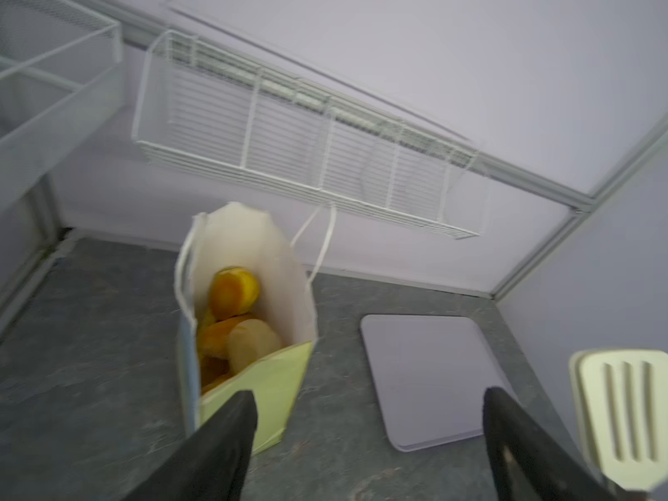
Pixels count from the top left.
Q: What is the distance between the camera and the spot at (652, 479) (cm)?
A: about 17.5 cm
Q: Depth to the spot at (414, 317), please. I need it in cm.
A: about 72.8 cm
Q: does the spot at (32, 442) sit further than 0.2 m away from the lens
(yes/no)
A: yes
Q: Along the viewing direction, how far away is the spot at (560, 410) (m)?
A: about 0.680 m
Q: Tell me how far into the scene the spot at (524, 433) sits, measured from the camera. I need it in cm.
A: about 6.7 cm
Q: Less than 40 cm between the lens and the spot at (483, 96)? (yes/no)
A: no
